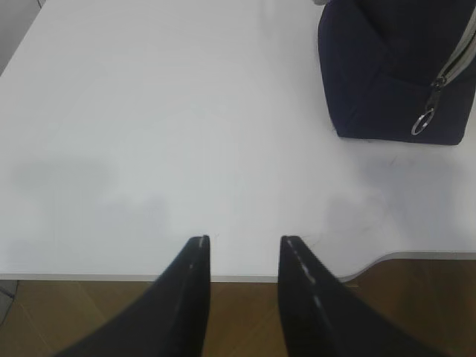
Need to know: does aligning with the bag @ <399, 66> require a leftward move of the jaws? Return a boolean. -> false
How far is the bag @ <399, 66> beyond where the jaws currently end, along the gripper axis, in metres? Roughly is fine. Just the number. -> 0.21
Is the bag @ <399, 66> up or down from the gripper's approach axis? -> up
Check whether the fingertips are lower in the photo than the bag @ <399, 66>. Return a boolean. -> true
